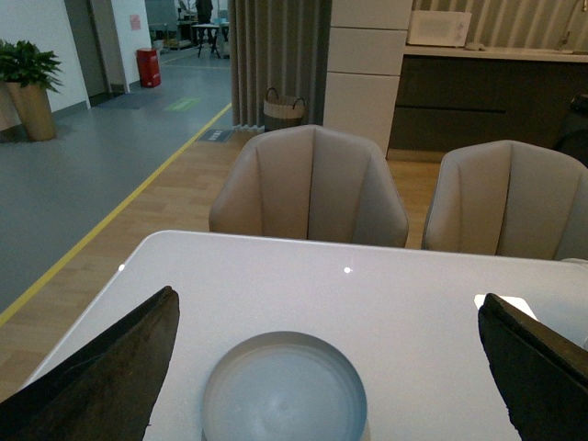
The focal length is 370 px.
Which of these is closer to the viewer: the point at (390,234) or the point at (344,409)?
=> the point at (344,409)
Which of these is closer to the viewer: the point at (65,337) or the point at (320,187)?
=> the point at (65,337)
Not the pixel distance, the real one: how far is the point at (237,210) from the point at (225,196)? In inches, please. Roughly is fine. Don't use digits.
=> two inches
